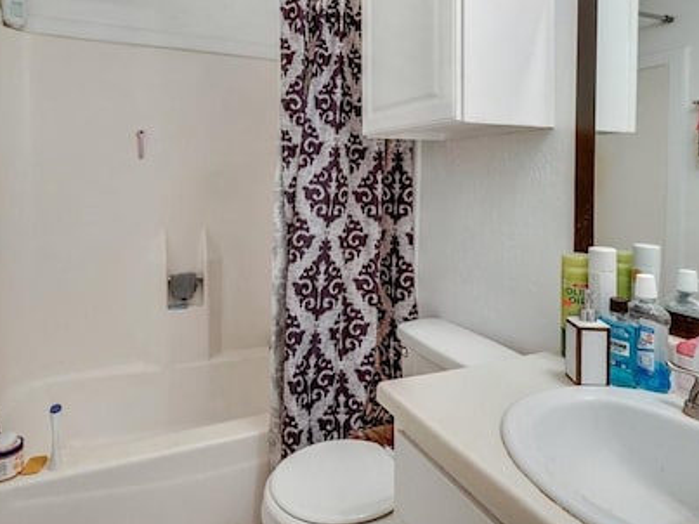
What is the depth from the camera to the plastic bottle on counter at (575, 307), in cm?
101.3
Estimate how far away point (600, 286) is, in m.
0.950
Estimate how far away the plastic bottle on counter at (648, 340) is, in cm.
84.6
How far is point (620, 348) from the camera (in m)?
0.863
